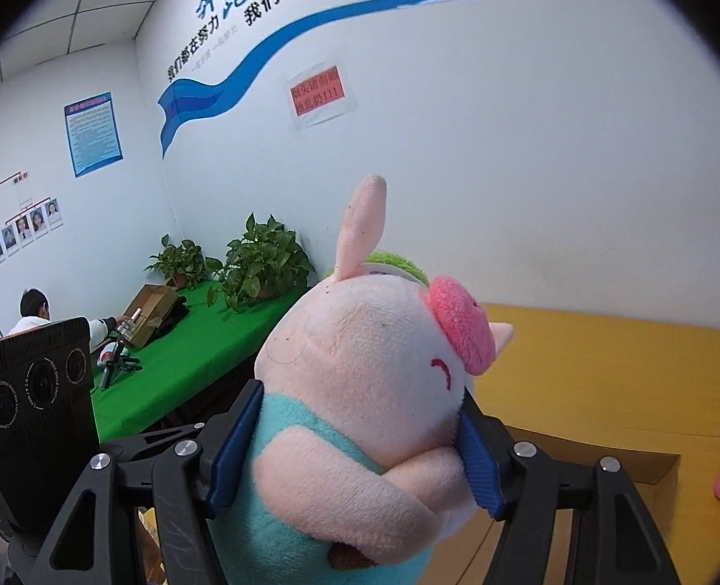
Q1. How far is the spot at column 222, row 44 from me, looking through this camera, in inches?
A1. 40.5in

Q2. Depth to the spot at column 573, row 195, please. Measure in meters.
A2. 0.633m

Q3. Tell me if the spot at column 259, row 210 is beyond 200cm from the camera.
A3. no

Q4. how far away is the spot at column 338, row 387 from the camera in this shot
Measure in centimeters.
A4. 8.0cm

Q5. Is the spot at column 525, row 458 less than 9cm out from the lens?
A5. yes

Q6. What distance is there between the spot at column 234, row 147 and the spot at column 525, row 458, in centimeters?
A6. 155.5cm

